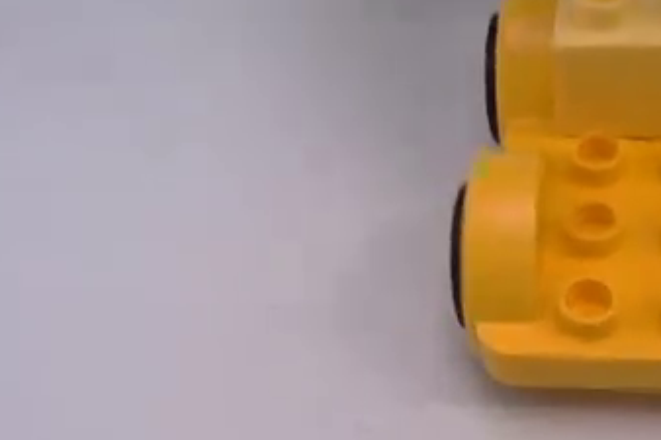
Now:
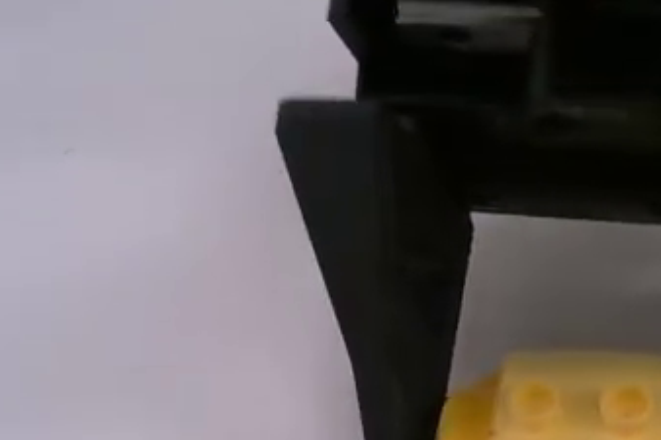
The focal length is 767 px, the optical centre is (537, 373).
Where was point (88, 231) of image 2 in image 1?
out of view
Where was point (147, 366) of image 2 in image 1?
[182, 36]
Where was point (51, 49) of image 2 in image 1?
out of view
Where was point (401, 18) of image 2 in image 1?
out of view
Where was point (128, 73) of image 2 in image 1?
out of view
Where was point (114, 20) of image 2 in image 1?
out of view
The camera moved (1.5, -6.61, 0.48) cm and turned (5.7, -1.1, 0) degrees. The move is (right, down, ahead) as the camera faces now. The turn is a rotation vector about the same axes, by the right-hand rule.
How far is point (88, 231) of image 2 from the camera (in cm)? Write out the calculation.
In image 1: out of view, so can't triangulate
Depth by eye ≈ 23.7 cm
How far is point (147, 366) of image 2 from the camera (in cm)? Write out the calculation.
In image 1: (182, 36)
Lens distortion: small
Without the rotation = (182, 36) rotated by (-5.7, 1.1, 0) degrees = (212, 126)
Shift in y = 126 - 366 = -240 px
Pixels from centre = 126 - 373 = -247 px
Depth = (focal length * move down - pixels from centre * move ahead) / shift = (767 * (-6.61) - (-247) * 0.48) / (-240) = (-5069.87 - (-118.56)) / (-240) = -4951.31 / (-240) = 20.6 cm
